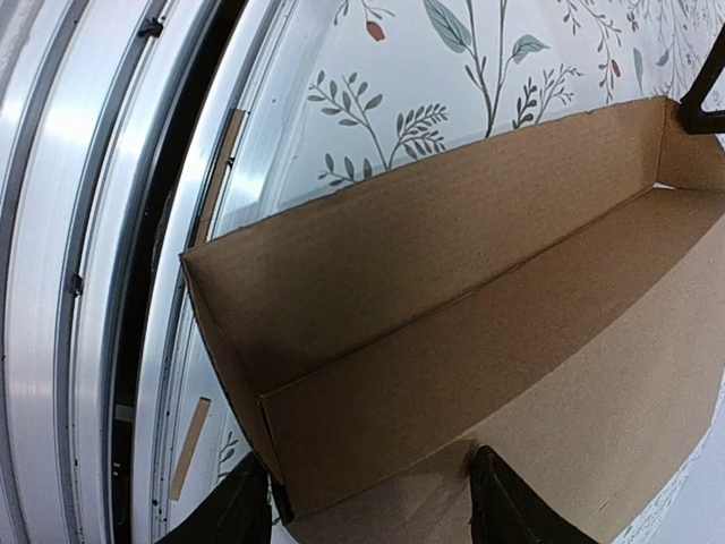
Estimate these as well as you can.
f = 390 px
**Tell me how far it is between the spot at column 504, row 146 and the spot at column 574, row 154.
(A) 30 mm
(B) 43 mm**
(B) 43 mm

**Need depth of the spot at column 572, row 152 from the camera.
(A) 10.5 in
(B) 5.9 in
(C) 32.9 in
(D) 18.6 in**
(B) 5.9 in

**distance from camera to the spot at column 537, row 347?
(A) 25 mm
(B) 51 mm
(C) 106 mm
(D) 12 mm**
(C) 106 mm

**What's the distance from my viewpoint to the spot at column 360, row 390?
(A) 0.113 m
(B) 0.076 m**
(A) 0.113 m

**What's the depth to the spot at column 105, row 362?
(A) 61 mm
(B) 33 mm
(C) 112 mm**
(C) 112 mm

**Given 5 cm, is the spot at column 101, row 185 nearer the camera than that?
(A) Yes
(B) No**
(B) No

